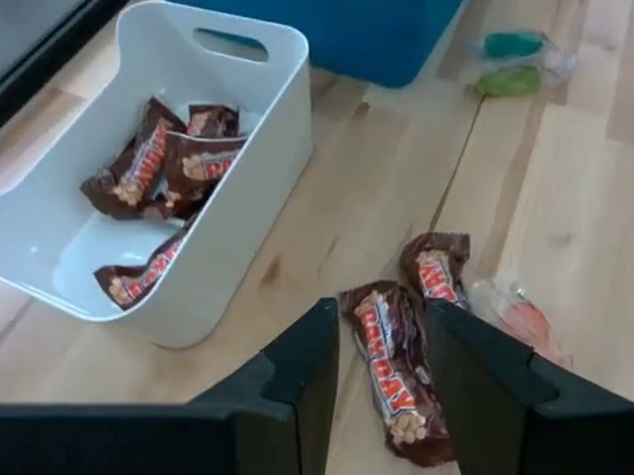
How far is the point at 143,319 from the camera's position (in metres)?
0.194

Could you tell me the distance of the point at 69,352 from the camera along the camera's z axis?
0.868 ft

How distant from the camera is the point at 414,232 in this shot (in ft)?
0.888

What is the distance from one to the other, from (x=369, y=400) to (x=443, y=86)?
0.239m

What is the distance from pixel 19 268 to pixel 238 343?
138 millimetres

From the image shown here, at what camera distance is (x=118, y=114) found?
0.302 meters

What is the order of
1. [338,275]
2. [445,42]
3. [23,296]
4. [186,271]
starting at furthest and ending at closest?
1. [445,42]
2. [23,296]
3. [338,275]
4. [186,271]

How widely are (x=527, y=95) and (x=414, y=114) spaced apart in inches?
3.41

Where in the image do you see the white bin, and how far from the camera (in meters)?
(268,79), 0.296 meters

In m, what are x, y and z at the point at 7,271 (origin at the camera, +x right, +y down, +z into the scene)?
(-0.175, 0.019, 0.251)

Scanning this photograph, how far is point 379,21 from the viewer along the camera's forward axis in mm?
283

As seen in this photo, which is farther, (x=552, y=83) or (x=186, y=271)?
(x=552, y=83)

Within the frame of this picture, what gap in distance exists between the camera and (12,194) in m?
0.256

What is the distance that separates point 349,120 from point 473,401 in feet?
0.903

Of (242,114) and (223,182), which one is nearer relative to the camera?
(223,182)

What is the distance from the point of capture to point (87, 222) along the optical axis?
11.97 inches

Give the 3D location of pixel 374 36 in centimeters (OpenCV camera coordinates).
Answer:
(4.0, -14.0, 29.5)

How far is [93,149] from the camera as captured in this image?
0.963ft
